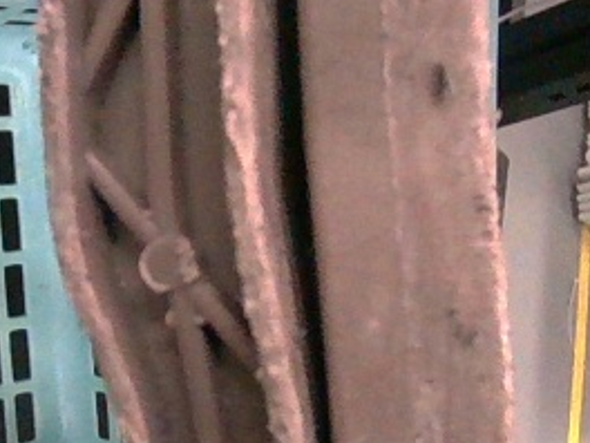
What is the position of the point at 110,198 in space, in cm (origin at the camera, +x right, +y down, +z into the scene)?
(-1.6, -0.2, 7.6)

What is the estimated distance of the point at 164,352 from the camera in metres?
0.078

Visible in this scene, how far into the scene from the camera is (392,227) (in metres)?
0.071

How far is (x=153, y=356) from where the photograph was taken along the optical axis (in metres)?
0.078

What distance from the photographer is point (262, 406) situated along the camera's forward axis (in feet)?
0.244

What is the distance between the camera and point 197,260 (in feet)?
0.248

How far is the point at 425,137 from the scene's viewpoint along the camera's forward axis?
71 mm

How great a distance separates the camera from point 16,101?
13.62 inches

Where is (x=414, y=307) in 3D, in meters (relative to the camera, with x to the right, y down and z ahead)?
(0.009, 0.007, 0.070)

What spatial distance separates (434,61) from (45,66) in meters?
0.032

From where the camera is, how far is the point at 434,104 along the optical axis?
7.1cm

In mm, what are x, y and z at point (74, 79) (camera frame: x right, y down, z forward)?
(-19, -12, 76)

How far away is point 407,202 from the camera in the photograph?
0.232 feet
